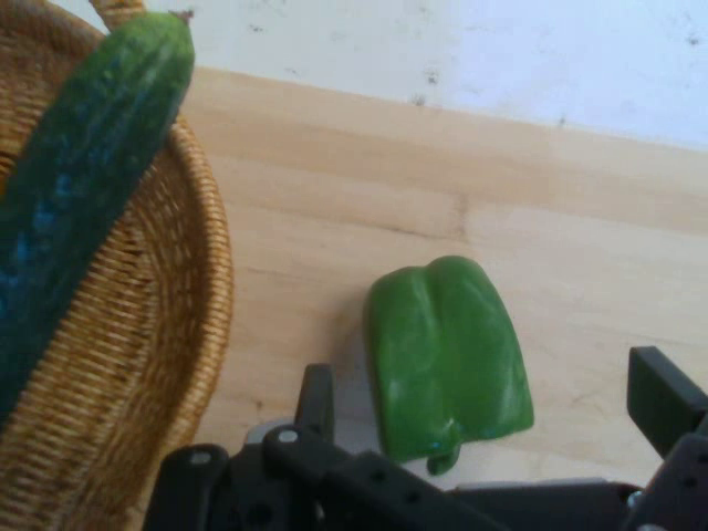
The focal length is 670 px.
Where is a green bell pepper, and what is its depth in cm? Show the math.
Position in the image: (447, 356)
Edge pixels: (424, 266), (461, 444)
Size in the image = sqrt((461 - 424)^2 + (444 - 266)^2) = 182 px
True size ≈ 7.1 cm
Depth = focal length * true size / size in the image = 670 * 7.1 / 182 = 26.1 cm
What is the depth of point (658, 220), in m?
0.340
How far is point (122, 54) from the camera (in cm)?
22.6
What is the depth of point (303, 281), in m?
0.324
